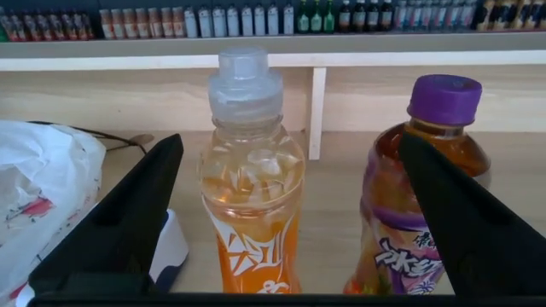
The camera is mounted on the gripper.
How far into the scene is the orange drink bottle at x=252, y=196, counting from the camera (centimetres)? 14.6 cm
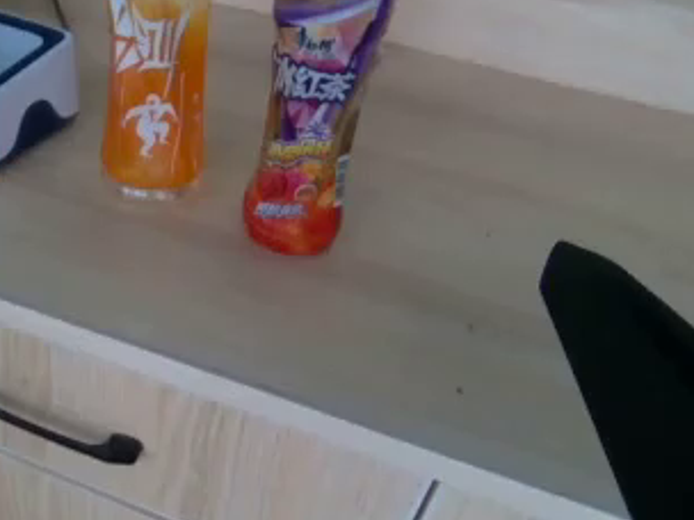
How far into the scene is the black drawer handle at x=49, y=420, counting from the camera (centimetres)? 44.5 cm
